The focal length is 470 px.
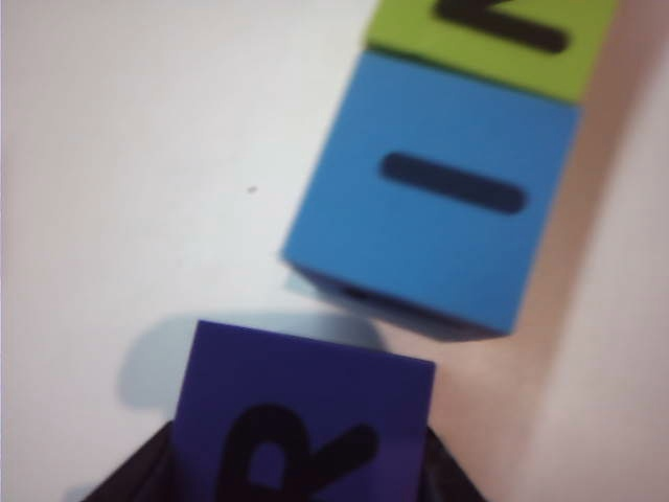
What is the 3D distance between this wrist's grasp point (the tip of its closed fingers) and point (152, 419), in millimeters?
72

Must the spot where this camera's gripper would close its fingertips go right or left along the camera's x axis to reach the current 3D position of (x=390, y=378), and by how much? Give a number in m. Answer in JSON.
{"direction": "right", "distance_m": 0.018}

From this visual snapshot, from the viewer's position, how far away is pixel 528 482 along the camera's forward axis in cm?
13.3

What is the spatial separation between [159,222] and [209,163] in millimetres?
26

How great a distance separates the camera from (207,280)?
6.00 inches

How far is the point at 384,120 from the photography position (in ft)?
0.34

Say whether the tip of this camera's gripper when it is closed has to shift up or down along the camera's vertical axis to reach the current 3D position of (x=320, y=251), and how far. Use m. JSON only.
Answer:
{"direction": "up", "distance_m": 0.038}

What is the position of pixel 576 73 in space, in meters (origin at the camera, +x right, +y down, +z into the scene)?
(0.049, -0.038, 0.101)

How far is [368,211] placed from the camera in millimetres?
102

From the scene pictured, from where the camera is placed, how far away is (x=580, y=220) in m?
0.15

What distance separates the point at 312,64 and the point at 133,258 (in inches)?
3.50

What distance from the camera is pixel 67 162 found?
0.17m

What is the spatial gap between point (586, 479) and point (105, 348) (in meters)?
0.15

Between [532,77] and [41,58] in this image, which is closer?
[532,77]

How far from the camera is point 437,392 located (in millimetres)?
140

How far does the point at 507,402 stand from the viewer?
0.451 feet

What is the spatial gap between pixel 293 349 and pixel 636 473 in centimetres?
10.7

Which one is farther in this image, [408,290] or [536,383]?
[536,383]

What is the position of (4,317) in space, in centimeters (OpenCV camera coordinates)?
(-11.1, 2.1, 15.7)

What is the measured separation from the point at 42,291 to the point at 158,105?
2.90 inches

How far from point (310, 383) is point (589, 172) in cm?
11.2

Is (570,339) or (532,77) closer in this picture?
(532,77)

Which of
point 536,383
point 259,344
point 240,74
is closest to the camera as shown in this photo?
point 259,344

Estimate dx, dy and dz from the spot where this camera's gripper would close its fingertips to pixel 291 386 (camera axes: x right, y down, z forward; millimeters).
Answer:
(-1, -12, -3)

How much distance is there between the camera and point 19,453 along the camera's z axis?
0.15 m

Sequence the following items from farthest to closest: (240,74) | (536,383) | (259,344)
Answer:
(240,74) → (536,383) → (259,344)

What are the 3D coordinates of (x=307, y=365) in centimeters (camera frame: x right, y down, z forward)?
(-0.7, 2.2, 9.2)
